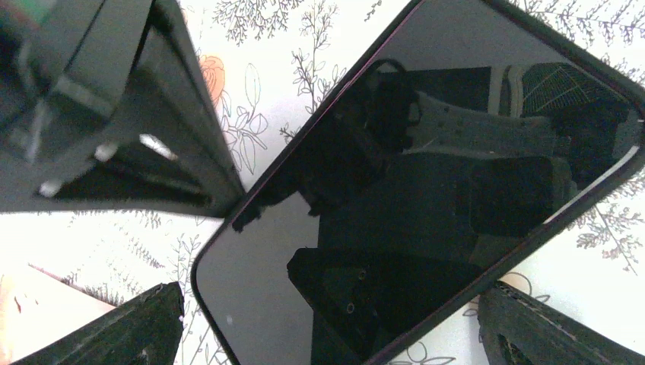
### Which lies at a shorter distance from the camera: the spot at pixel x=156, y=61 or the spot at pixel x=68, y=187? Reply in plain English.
Comparing how far the spot at pixel x=156, y=61 and the spot at pixel x=68, y=187 are from the camera, the nearer is the spot at pixel x=156, y=61.

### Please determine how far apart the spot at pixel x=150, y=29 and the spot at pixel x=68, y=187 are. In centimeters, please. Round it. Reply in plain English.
The spot at pixel x=68, y=187 lies at a distance from the spot at pixel x=150, y=29 of about 5 centimeters.

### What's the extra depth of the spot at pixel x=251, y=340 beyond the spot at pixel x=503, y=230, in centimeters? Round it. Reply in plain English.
Relative to the spot at pixel x=503, y=230, the spot at pixel x=251, y=340 is further back by 4 centimeters.

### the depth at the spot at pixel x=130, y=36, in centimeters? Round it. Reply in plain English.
In camera coordinates, the spot at pixel x=130, y=36 has a depth of 7 centimeters.

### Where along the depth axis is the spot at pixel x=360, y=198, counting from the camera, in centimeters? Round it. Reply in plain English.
The range from the camera to the spot at pixel x=360, y=198 is 11 centimeters.

